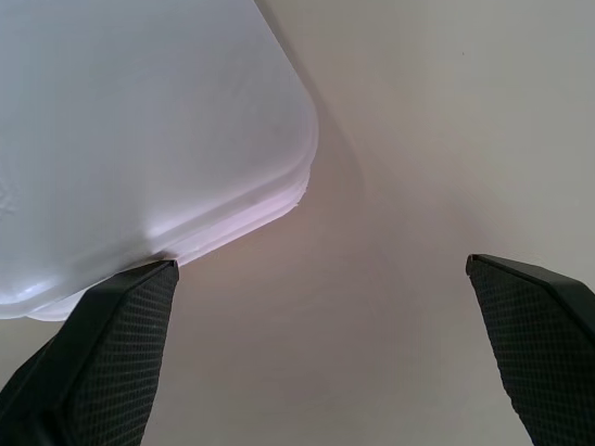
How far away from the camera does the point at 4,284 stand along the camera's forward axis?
3.27 inches

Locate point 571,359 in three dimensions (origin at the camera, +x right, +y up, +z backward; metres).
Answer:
(0.042, -0.021, -0.066)

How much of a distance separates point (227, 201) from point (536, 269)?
0.063m

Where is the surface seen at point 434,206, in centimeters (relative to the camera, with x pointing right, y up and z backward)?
(4.1, 0.5, -12.8)

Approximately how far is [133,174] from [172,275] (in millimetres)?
23

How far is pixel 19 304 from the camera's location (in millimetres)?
84

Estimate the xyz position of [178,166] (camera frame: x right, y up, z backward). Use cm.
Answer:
(-2.5, 1.2, -9.1)

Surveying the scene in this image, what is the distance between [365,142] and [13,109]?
0.303 feet

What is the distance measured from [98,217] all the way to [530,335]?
0.282 feet

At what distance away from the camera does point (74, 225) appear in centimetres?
8.6

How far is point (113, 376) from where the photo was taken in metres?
0.064

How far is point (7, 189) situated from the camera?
0.088 metres

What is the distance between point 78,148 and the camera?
0.297 ft

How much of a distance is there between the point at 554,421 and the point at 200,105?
91 millimetres

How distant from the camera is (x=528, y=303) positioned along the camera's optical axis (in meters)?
0.077

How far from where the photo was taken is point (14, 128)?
91 mm

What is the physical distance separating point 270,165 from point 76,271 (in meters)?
0.046

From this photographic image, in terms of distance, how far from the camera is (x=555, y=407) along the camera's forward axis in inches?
2.73
